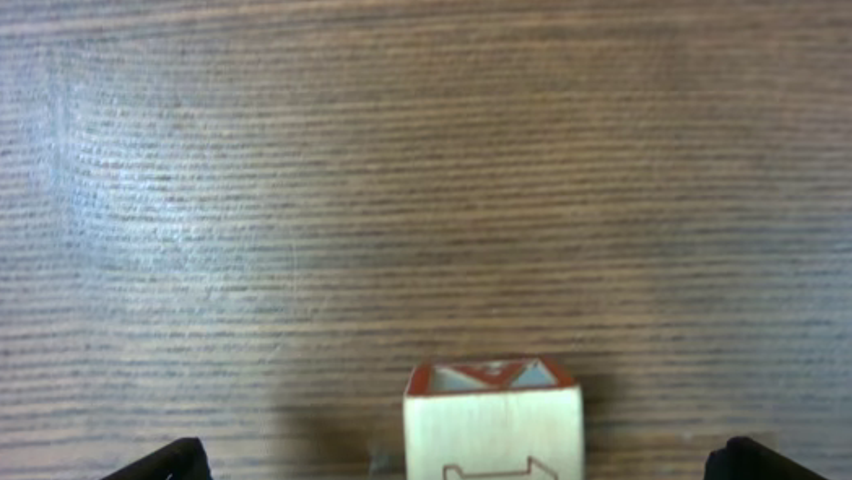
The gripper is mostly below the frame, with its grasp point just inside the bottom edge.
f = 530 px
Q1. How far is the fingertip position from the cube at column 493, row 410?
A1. That's about 1.5 cm.

